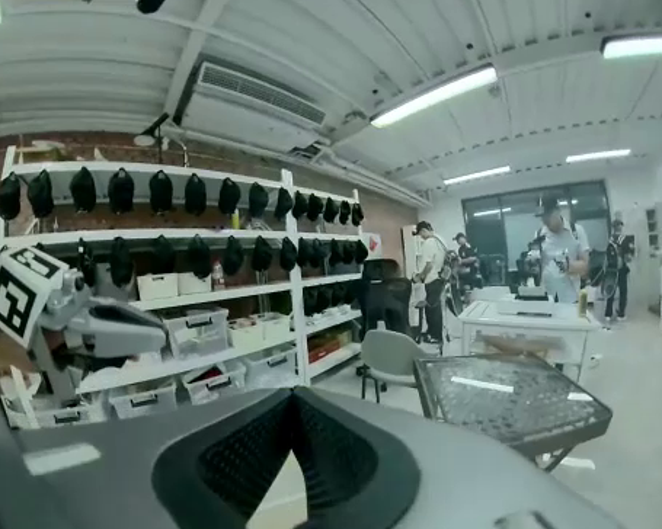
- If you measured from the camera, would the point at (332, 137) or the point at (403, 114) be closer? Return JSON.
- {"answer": "point at (403, 114)"}
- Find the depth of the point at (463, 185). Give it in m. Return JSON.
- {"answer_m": 4.72}
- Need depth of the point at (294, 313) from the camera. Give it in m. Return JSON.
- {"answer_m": 1.75}
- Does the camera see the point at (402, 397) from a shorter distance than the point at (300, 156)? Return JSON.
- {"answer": true}
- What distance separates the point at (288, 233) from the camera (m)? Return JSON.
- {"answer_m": 1.75}
